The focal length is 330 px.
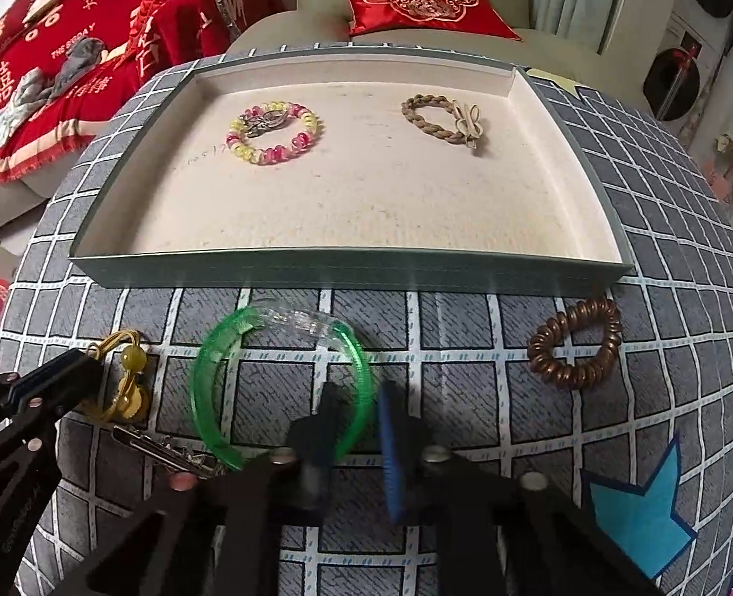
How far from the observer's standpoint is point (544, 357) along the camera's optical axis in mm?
121

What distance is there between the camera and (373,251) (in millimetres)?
117

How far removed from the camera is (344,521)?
10.4 centimetres

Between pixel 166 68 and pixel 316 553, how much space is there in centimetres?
93.3

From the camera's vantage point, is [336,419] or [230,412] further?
[230,412]

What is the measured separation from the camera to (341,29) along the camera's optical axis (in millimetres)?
560

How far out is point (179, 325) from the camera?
0.141 metres

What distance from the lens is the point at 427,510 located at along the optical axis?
0.064m

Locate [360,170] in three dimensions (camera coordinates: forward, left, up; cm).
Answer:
(17.9, 0.3, 7.4)

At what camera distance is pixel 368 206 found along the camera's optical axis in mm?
167

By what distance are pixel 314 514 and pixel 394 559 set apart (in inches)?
2.58

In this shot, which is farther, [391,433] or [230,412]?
[230,412]

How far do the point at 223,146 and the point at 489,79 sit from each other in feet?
0.739

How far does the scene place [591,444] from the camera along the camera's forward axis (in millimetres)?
114

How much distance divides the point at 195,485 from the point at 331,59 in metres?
0.291

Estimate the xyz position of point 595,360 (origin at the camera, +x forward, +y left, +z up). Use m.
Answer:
(0.127, -0.111, -0.029)

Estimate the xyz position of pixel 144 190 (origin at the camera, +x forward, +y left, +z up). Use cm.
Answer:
(17.7, 15.1, 7.5)

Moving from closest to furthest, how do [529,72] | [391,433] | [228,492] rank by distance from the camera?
[228,492], [391,433], [529,72]

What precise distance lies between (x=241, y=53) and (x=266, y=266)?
352mm

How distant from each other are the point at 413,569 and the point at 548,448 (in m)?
0.076

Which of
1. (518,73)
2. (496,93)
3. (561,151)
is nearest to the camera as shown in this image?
(561,151)

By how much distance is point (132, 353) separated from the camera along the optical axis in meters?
0.123
